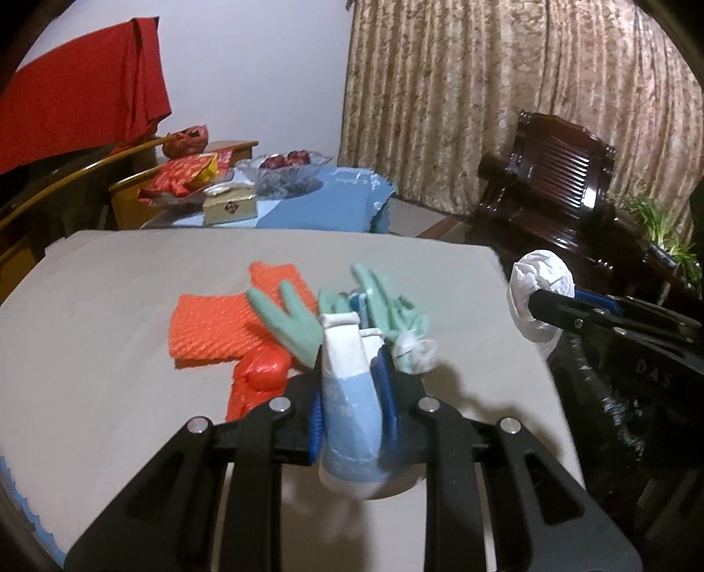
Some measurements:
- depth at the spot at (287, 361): 0.23 m.
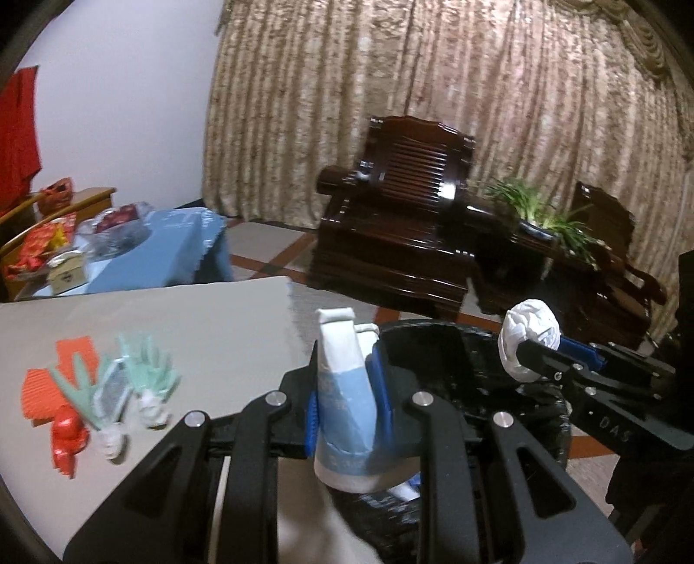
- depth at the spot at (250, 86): 1.69 m.
